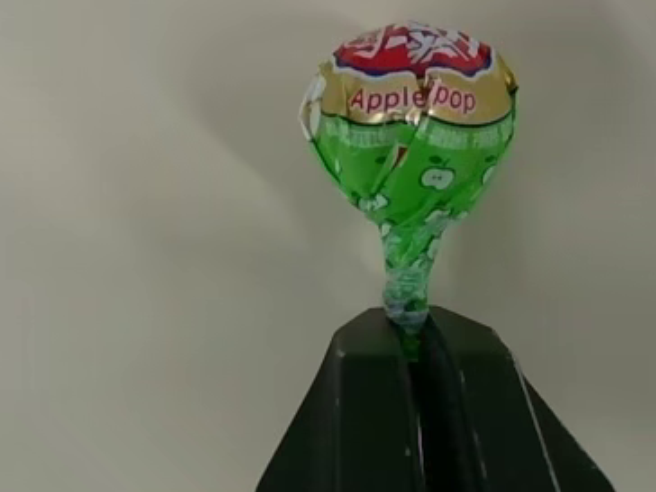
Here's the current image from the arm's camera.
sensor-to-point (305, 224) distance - 10.9 centimeters
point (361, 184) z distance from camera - 8.6 centimeters
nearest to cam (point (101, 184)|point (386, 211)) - point (386, 211)
